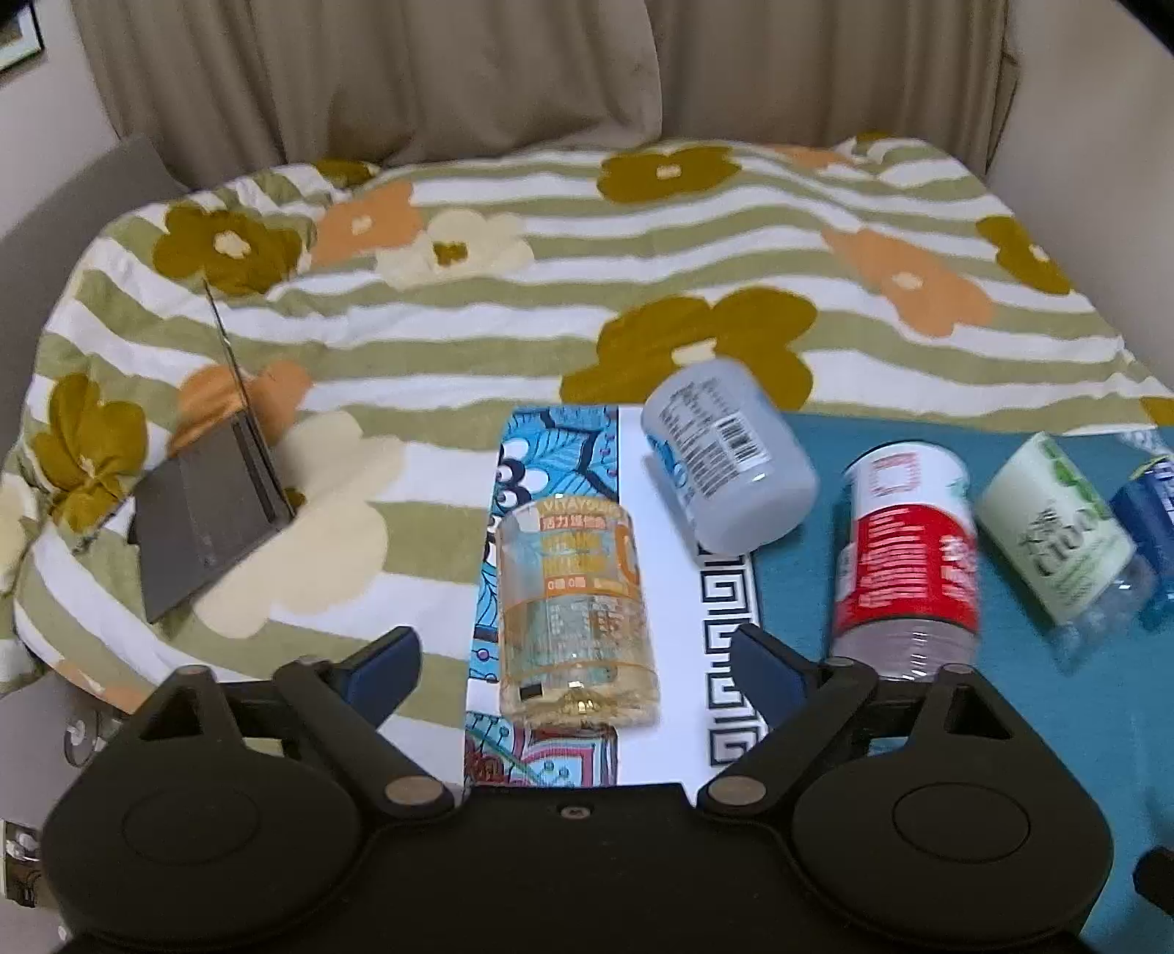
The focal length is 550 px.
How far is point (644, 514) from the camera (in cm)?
25.1
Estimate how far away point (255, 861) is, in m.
0.04
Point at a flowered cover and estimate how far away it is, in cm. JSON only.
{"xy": [513, 293], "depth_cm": 64.4}
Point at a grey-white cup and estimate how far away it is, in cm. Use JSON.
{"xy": [726, 458], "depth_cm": 20.4}
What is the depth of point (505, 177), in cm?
81.7
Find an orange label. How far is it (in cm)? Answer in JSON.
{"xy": [577, 609], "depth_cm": 17.5}
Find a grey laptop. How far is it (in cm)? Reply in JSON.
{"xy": [213, 505], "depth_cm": 51.9}
